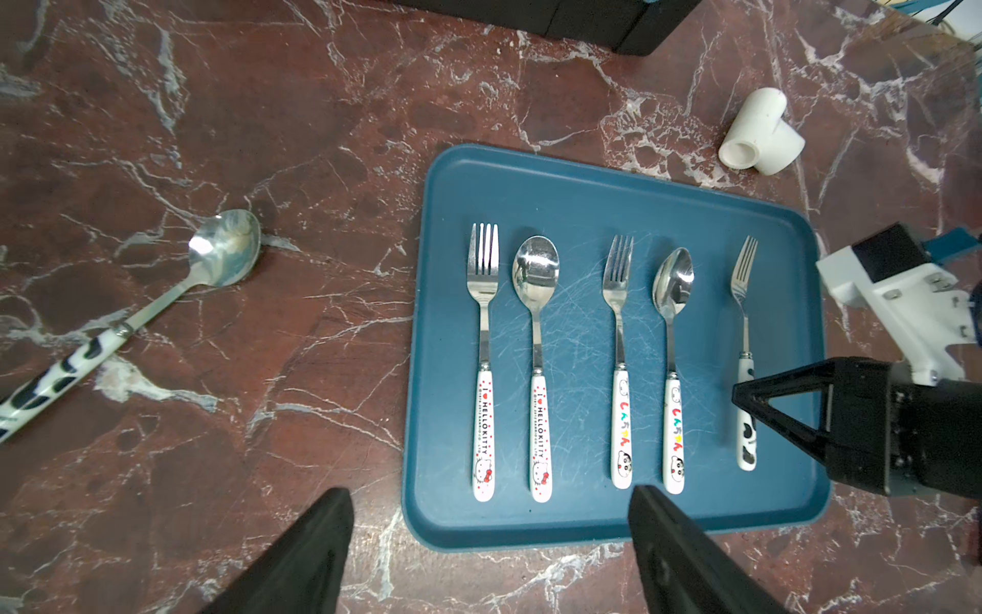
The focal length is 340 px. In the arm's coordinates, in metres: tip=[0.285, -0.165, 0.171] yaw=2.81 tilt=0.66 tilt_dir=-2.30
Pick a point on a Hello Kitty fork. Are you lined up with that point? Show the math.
Hello Kitty fork: at (483, 372)
Where the gripper would land, going straight down: (428, 412)
Gap right in the picture ≈ 0.037 m
Gap up in the picture ≈ 0.025 m
Picture right, in the arm's axes = (cos(yaw), sin(yaw)) = (cos(2.81), sin(2.81)) = (-0.946, 0.326)
Picture up, in the arm's axes = (-sin(yaw), cos(yaw)) = (-0.326, -0.946)
Move = gap right × picture right + gap up × picture up = 0.037 × (-0.946, 0.326) + 0.025 × (-0.326, -0.946) = (-0.043, -0.012) m
Target = tip + move = (0.285, -0.165) + (-0.043, -0.012) = (0.242, -0.177) m
Length of the move = √((-0.043)² + (-0.012)²) = 0.045 m
Lined up (within 0.02 m)? 0.045 ≥ 0.02, so no
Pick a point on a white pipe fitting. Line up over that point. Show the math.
White pipe fitting: at (759, 132)
Where the gripper would land, going straight down: (428, 412)
Gap right in the picture ≈ 0.283 m
Gap up in the picture ≈ 0.220 m
Picture right, in the arm's axes = (cos(yaw), sin(yaw)) = (cos(2.81), sin(2.81)) = (-0.946, 0.326)
Picture up, in the arm's axes = (-sin(yaw), cos(yaw)) = (-0.326, -0.946)
Move = gap right × picture right + gap up × picture up = 0.283 × (-0.946, 0.326) + 0.220 × (-0.326, -0.946) = (-0.339, -0.116) m
Target = tip + move = (0.285, -0.165) + (-0.339, -0.116) = (-0.054, -0.281) m
Length of the move = √((-0.339)² + (-0.116)²) = 0.358 m
Already lined up (within 0.02 m)? 0.358 ≥ 0.02, so no
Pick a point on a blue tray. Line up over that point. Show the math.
Blue tray: at (584, 185)
Where the gripper would land, going straight down: (428, 412)
Gap right in the picture ≈ 0.126 m
Gap up in the picture ≈ 0.168 m
Picture right, in the arm's axes = (cos(yaw), sin(yaw)) = (cos(2.81), sin(2.81)) = (-0.946, 0.326)
Picture up, in the arm's axes = (-sin(yaw), cos(yaw)) = (-0.326, -0.946)
Move = gap right × picture right + gap up × picture up = 0.126 × (-0.946, 0.326) + 0.168 × (-0.326, -0.946) = (-0.174, -0.118) m
Target = tip + move = (0.285, -0.165) + (-0.174, -0.118) = (0.111, -0.283) m
Length of the move = √((-0.174)² + (-0.118)²) = 0.210 m
Already lined up (within 0.02 m)? 0.210 ≥ 0.02, so no
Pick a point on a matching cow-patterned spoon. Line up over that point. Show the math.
Matching cow-patterned spoon: at (223, 249)
Where the gripper would land, going straight down: (428, 412)
Gap right in the picture ≈ -0.121 m
Gap up in the picture ≈ 0.095 m
Picture right, in the arm's axes = (cos(yaw), sin(yaw)) = (cos(2.81), sin(2.81)) = (-0.946, 0.326)
Picture up, in the arm's axes = (-sin(yaw), cos(yaw)) = (-0.326, -0.946)
Move = gap right × picture right + gap up × picture up = -0.121 × (-0.946, 0.326) + 0.095 × (-0.326, -0.946) = (0.083, -0.129) m
Target = tip + move = (0.285, -0.165) + (0.083, -0.129) = (0.368, -0.294) m
Length of the move = √(0.083² + (-0.129)²) = 0.153 m
Already lined up (within 0.02 m)? 0.153 ≥ 0.02, so no
